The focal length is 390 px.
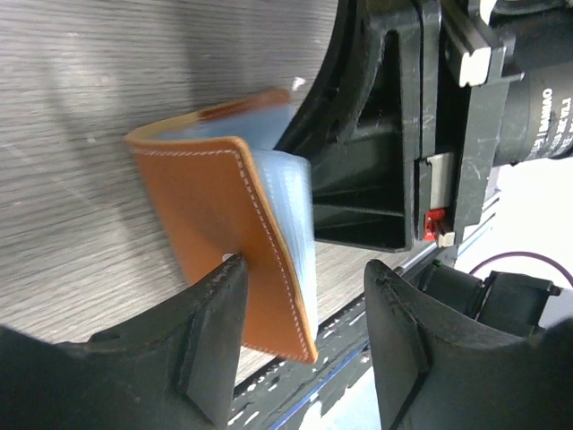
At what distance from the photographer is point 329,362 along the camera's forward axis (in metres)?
0.352

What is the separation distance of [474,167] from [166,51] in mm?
126

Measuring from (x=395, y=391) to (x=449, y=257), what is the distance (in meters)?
0.464

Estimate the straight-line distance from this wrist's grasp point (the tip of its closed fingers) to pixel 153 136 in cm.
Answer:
7.7

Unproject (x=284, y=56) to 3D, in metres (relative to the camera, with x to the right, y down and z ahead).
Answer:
(-0.001, -0.083, 0.205)

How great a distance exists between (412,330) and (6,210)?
0.135 meters

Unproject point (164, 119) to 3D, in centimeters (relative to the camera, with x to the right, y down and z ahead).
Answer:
(-5.1, -4.0, 16.7)

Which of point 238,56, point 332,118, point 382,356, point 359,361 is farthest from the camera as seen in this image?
point 359,361

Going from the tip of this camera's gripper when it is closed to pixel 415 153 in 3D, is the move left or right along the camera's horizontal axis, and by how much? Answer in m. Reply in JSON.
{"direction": "right", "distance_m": 0.035}

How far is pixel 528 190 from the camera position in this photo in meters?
0.637

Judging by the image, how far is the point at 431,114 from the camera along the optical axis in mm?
111

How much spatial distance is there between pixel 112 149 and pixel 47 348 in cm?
12.7

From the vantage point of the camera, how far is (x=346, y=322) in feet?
1.167

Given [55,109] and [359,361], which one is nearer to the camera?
[55,109]

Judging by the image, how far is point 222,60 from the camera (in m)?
0.179

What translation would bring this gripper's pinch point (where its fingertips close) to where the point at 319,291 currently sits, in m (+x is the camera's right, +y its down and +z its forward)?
(0.019, 0.041, 0.154)

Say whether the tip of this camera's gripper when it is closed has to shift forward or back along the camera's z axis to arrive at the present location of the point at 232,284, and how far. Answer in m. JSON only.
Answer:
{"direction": "back", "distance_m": 0.028}

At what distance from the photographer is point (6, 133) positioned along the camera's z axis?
0.129 metres

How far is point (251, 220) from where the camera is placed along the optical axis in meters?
0.133

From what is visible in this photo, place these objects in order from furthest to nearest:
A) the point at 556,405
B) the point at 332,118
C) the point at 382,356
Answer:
the point at 332,118, the point at 382,356, the point at 556,405

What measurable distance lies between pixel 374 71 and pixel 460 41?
2.2 centimetres

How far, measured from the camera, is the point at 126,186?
0.164 meters

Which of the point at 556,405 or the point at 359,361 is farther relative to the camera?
the point at 359,361

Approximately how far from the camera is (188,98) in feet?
0.564

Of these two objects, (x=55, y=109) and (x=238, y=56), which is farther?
(x=238, y=56)

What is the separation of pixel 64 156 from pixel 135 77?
0.040 m

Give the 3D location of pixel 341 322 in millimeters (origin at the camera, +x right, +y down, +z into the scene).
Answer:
(50, 97, 347)
